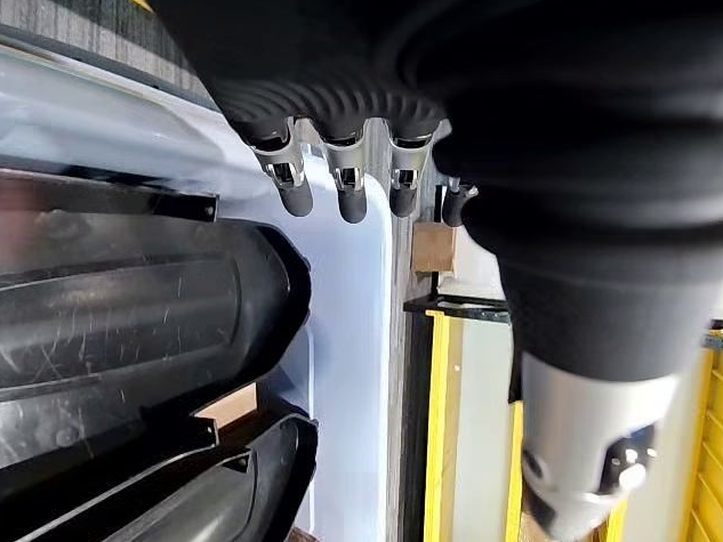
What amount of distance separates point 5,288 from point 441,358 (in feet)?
3.61

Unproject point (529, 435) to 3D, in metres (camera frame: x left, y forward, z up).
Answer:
(-0.032, 0.066, -0.031)

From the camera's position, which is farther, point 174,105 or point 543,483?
point 174,105

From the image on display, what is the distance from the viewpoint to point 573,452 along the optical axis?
0.06 m

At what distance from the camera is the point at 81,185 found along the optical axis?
5.28 inches

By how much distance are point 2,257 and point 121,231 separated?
3.8 centimetres

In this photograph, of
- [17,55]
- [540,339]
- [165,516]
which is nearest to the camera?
[540,339]

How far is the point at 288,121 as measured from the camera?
10.4cm

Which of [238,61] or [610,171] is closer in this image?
[610,171]

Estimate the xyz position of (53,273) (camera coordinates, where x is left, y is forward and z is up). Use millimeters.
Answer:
(108, 129, -1)

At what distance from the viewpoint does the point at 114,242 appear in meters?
0.15

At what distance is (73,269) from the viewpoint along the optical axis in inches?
5.29

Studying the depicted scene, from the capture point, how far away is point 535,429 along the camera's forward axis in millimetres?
64

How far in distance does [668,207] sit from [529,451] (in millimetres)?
49

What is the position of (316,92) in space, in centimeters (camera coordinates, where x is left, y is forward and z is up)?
(0.9, 7.7, 3.7)

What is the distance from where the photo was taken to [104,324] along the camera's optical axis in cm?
14.4

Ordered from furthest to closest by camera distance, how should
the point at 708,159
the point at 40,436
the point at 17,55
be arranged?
the point at 40,436 > the point at 17,55 > the point at 708,159

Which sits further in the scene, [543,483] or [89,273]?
[89,273]

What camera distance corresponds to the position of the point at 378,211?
0.730 feet

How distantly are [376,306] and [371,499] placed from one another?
146 mm

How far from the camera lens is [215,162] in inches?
5.82
